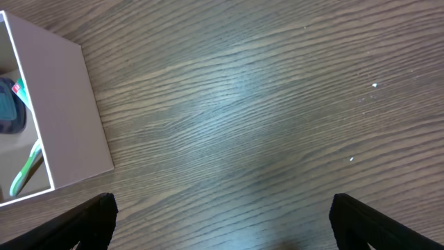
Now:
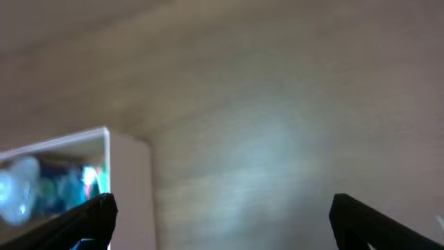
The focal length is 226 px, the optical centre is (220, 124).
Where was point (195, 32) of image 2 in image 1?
out of view
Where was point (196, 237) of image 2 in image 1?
[148, 132]
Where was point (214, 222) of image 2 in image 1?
[163, 114]
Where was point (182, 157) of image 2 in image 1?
[119, 54]
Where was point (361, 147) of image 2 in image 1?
[306, 18]
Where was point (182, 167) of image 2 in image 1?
[121, 65]
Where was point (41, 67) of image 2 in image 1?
out of view
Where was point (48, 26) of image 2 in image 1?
out of view
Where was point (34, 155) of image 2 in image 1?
out of view
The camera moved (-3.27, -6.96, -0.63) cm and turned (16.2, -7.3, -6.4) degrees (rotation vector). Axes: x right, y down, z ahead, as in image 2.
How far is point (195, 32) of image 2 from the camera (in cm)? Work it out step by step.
Match in image 1: out of view, so can't triangulate
Depth ≈ 42.0 cm
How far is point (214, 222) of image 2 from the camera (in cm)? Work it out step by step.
Match in image 1: (163, 114)
Lens distortion: small
Corrected for the turn = (163, 114) rotated by (-16.2, 7.3, 6.4) degrees = (190, 174)
Shift in y = 174 − 222 = -48 px
Pixels from centre = 174 − 124 = 50 px
Depth = (focal length × move down − pixels from centre × move ahead) ÷ shift = (226 × (-6.96) − 50 × (-0.63)) ÷ (-48) = (-1572.96 − (-31.5)) ÷ (-48) = -1541.46 ÷ (-48) = 32.1 cm
